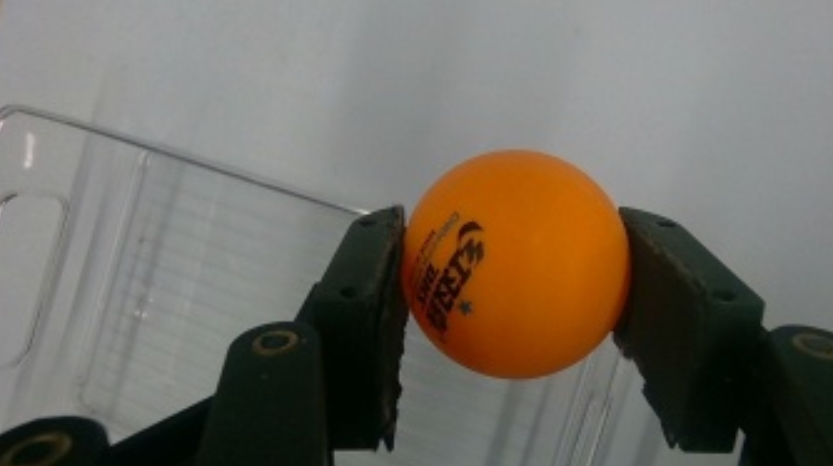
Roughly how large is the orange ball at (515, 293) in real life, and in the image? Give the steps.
Real size: about 3.5 cm
Opposite edges: (515, 150), (515, 377)
Size in the image = 377 - 150 = 227 px
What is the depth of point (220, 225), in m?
0.286
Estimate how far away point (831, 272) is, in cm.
22.5
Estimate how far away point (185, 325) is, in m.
0.289
